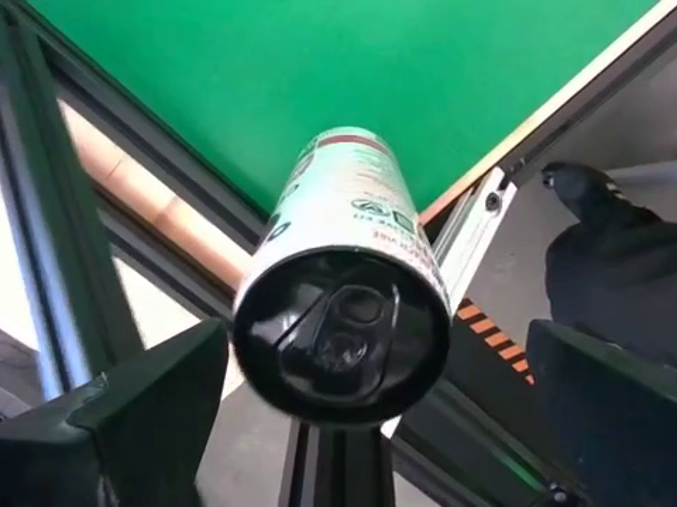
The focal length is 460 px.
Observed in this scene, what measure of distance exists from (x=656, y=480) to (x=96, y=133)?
295 mm

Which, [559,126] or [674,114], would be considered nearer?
[559,126]

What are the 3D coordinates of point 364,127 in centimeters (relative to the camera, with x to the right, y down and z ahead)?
(1.5, -7.2, 26.1)

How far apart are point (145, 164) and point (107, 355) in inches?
5.80

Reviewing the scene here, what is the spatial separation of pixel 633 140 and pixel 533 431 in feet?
4.080

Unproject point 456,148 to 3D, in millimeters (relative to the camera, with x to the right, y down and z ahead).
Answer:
(69, -61, 267)

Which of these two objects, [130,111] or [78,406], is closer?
[78,406]

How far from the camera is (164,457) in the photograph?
76mm

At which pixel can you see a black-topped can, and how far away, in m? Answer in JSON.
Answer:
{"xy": [342, 289], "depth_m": 0.118}

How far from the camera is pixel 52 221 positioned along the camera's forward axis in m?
0.165

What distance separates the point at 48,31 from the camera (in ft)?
0.783

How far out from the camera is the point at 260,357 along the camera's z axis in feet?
0.405

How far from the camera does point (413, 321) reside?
122 millimetres

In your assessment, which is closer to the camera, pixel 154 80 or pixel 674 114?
pixel 154 80

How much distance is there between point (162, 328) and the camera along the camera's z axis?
1.066 ft

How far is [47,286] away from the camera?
0.155 metres

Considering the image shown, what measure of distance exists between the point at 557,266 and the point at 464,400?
58.4cm

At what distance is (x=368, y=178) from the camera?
155 millimetres
